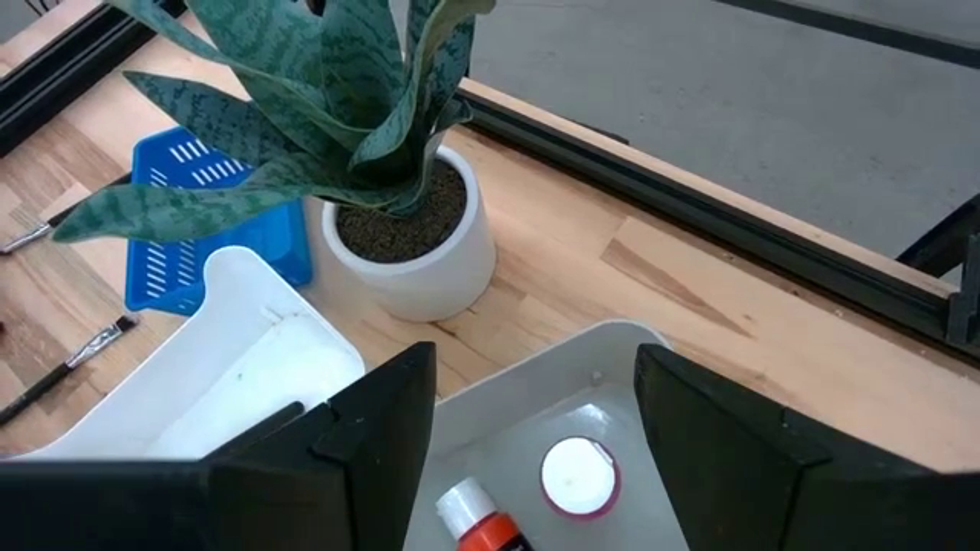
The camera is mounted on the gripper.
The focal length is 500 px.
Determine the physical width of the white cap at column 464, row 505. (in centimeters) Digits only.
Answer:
2.6
